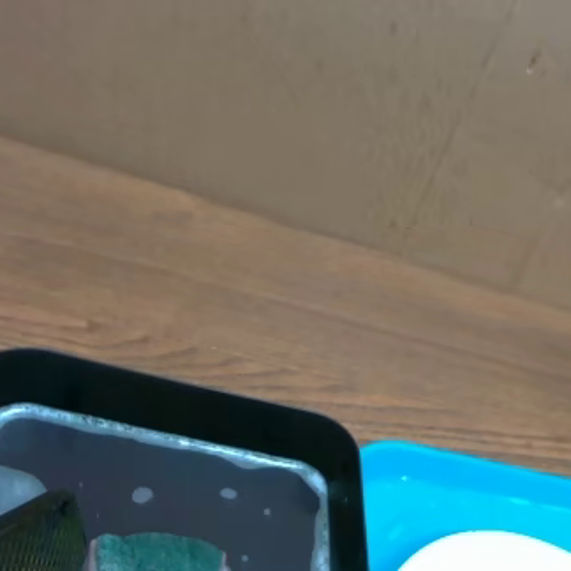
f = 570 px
Measured only along the gripper's pointing direction, how far away from the fingertips is the black tray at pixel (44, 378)?
Answer: 16.5 centimeters
Left of the end effector or right of it, where's the black tray?
Answer: Left
